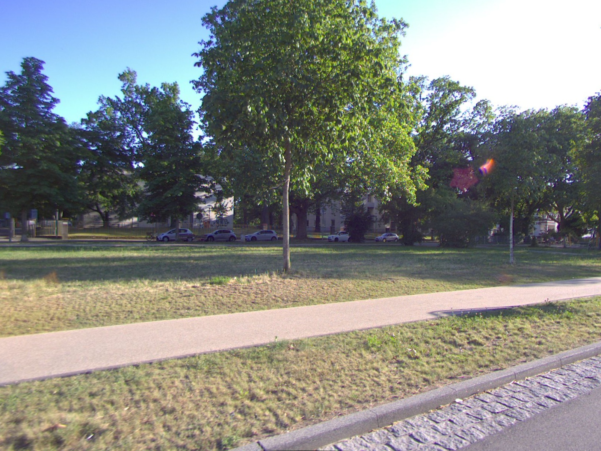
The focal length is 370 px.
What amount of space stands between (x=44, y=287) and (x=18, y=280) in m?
1.36

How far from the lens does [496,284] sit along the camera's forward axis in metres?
9.70

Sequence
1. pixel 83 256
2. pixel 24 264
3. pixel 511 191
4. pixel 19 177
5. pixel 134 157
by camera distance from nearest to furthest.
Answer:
pixel 24 264
pixel 83 256
pixel 511 191
pixel 19 177
pixel 134 157

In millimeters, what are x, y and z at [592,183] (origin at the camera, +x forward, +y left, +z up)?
(20859, -16708, 2287)

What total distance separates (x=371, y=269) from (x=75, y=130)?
4591 cm

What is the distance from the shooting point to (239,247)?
803 inches

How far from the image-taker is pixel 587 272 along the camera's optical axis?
525 inches

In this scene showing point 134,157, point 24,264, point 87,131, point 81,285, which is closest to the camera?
point 81,285

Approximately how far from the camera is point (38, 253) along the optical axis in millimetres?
14237

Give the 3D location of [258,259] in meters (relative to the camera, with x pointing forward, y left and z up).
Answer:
(13.05, 1.47, -1.17)

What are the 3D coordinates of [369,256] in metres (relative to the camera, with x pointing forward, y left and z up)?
(15.33, -2.89, -1.26)

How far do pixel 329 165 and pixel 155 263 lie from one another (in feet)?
20.1

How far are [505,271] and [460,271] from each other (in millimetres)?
1870

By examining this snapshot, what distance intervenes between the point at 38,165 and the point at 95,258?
48.6ft

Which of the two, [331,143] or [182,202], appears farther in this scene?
[182,202]

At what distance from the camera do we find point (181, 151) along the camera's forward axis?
28273 millimetres

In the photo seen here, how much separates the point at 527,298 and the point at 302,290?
4886 mm

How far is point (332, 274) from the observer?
363 inches

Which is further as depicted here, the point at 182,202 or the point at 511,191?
the point at 182,202

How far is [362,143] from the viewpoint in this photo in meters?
10.2

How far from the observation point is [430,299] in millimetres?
7598

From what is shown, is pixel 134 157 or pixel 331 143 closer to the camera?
pixel 331 143

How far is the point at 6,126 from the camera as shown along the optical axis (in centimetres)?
2414
